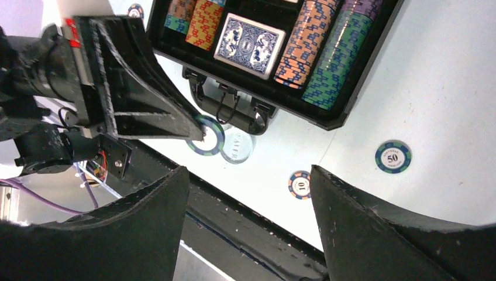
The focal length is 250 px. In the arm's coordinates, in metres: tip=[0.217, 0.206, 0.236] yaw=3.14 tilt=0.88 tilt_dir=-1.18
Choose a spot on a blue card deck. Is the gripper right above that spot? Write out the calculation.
Blue card deck: pixel (250, 41)
Spot straight below the gripper: (317, 139)
Offset right in the picture ≈ -0.086 m
Offset up in the picture ≈ 0.135 m
Picture right, in the arm's axes = (cos(yaw), sin(yaw)) = (cos(3.14), sin(3.14)) = (-1.000, 0.002)
Picture up, in the arm's axes = (-sin(yaw), cos(yaw)) = (-0.002, -1.000)
Move = offset right * picture right + offset up * picture up = -0.086 * (-1.000, 0.002) + 0.135 * (-0.002, -1.000) = (0.086, -0.135) m
Target = tip + move = (0.217, 0.206) + (0.086, -0.135) = (0.303, 0.071) m
Distance to move = sqrt(0.086^2 + (-0.135)^2) = 0.160 m
Lined up (within 0.02 m)? 0.160 >= 0.02, so no
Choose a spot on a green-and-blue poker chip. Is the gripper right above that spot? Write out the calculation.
Green-and-blue poker chip: pixel (393, 153)
Spot straight below the gripper: (317, 139)
Offset right in the picture ≈ 0.093 m
Offset up in the picture ≈ -0.014 m
Picture right, in the arm's axes = (cos(yaw), sin(yaw)) = (cos(3.14), sin(3.14)) = (-1.000, 0.002)
Picture up, in the arm's axes = (-sin(yaw), cos(yaw)) = (-0.002, -1.000)
Move = offset right * picture right + offset up * picture up = 0.093 * (-1.000, 0.002) + (-0.014) * (-0.002, -1.000) = (-0.093, 0.014) m
Target = tip + move = (0.217, 0.206) + (-0.093, 0.014) = (0.124, 0.220) m
Distance to move = sqrt((-0.093)^2 + 0.014^2) = 0.094 m
Lined up (within 0.02 m)? 0.094 >= 0.02, so no
